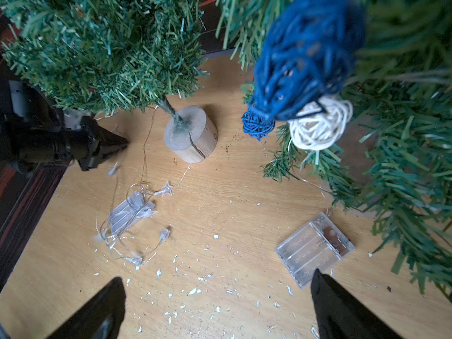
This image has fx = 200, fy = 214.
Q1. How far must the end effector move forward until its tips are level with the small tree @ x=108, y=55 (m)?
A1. 0.158 metres.

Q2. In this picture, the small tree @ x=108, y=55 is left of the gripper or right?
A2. left

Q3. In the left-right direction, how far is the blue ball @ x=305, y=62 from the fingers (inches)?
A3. Something like 0.8 inches right.

